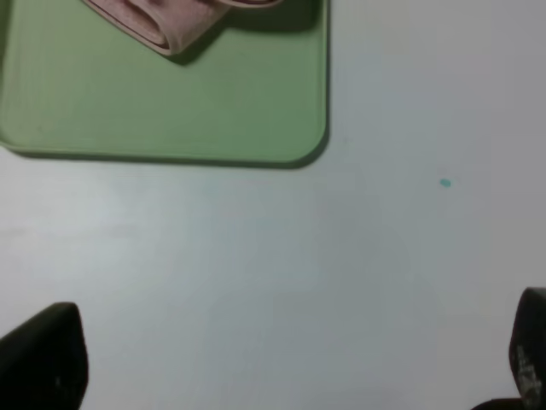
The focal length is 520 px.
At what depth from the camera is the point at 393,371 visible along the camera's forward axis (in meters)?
0.38

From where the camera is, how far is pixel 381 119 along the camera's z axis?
1.389ft

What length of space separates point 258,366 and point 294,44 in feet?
0.84

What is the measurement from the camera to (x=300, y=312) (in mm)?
383

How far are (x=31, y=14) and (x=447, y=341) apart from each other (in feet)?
1.37

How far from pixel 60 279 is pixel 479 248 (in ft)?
1.03

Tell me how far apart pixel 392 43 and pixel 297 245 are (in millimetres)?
191

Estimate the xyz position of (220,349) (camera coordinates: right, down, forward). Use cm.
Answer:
(-3.7, 10.5, 37.4)

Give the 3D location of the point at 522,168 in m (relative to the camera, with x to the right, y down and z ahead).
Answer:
(0.200, -0.027, 0.419)

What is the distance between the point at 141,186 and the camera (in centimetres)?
40.1

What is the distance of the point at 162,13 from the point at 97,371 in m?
0.27

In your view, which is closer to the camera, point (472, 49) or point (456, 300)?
point (456, 300)

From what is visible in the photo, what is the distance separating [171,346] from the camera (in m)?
0.37

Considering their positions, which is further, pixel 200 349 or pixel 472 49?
pixel 472 49

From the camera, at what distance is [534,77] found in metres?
0.44

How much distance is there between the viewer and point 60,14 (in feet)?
1.42

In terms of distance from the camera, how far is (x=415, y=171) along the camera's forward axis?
41.4cm

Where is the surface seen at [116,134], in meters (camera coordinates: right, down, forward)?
(-0.122, -0.054, 0.409)

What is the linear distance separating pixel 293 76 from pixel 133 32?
0.441 ft

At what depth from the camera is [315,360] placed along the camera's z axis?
375mm
